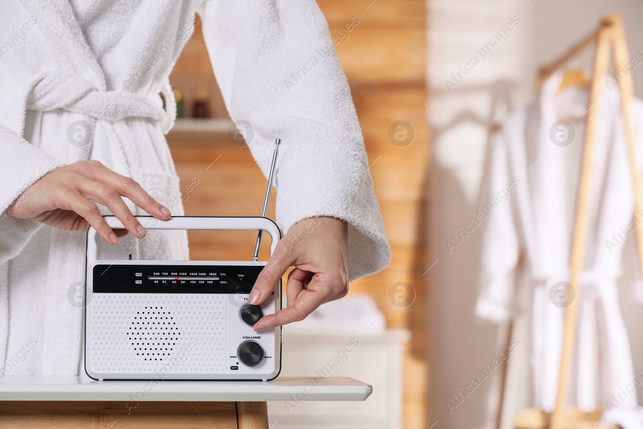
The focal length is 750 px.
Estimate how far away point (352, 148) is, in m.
0.939
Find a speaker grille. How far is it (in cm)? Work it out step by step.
Pixel: (157, 333)
Edge pixels: (92, 332), (224, 335)
Size in pixels = √((224 − 92)² + (335 − 332)²) = 132 px
Physical size ≈ 14.7 cm
Depth = focal length × physical size ÷ size in pixels = 750 × 14.7 ÷ 132 = 83.5 cm
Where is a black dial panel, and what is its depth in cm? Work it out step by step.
Pixel: (174, 278)
Edge pixels: (93, 279), (258, 275)
Size in pixels = √((258 − 93)² + (279 − 275)²) = 165 px
Physical size ≈ 18.4 cm
Depth = focal length × physical size ÷ size in pixels = 750 × 18.4 ÷ 165 = 83.6 cm
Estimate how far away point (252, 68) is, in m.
1.048
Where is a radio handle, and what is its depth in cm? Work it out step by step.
Pixel: (191, 226)
Edge pixels: (87, 231), (276, 224)
Size in pixels = √((276 − 87)² + (231 − 224)²) = 189 px
Physical size ≈ 21.9 cm
Depth = focal length × physical size ÷ size in pixels = 750 × 21.9 ÷ 189 = 86.9 cm
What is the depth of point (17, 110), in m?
0.963
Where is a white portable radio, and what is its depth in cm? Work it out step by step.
Pixel: (179, 310)
Edge pixels: (85, 324), (279, 299)
Size in pixels = √((279 − 85)² + (324 − 299)²) = 196 px
Physical size ≈ 21.9 cm
Depth = focal length × physical size ÷ size in pixels = 750 × 21.9 ÷ 196 = 83.8 cm
